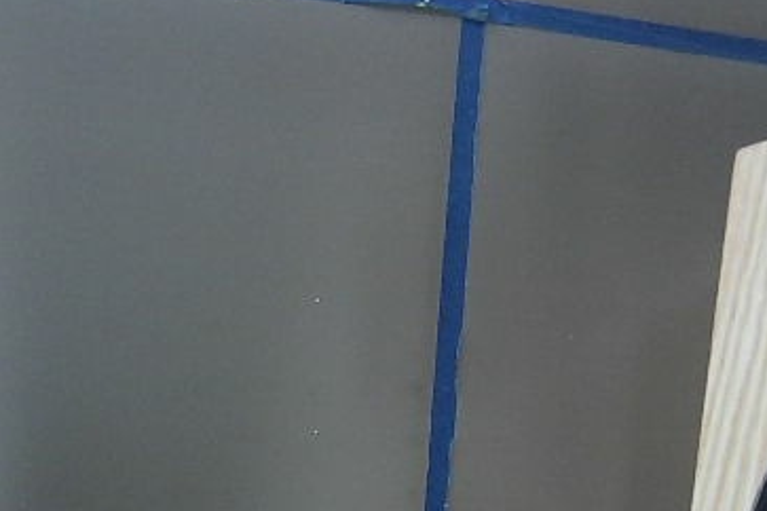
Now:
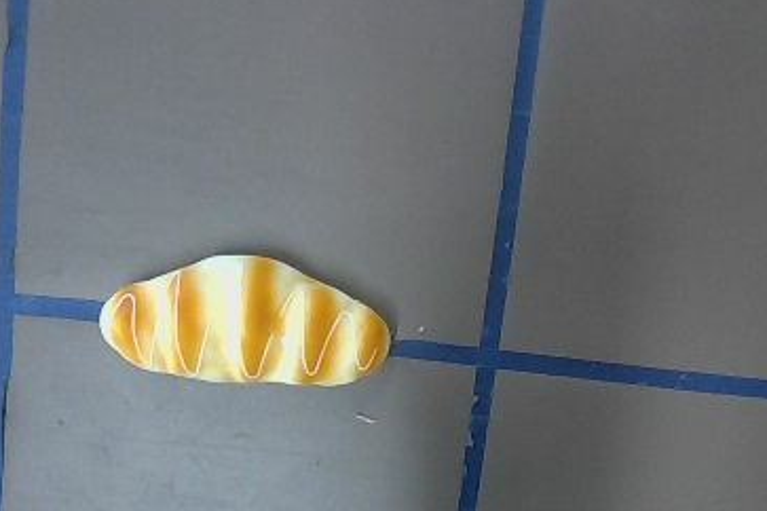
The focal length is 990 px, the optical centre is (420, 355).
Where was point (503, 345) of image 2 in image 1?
out of view
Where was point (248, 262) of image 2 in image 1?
out of view
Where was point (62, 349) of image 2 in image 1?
out of view
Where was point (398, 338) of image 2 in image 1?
out of view
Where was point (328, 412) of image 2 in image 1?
out of view
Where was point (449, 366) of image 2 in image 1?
out of view
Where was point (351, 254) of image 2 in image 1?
out of view
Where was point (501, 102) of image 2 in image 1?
out of view
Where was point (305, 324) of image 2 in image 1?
out of view
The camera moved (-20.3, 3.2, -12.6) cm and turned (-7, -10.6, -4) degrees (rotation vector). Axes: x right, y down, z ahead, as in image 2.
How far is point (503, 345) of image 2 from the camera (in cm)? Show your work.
Same point in image 1: out of view, so can't triangulate
Estimated depth ~ 49.7 cm
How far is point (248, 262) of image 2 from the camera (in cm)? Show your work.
Same point in image 1: out of view, so can't triangulate
Estimated depth ~ 46.2 cm
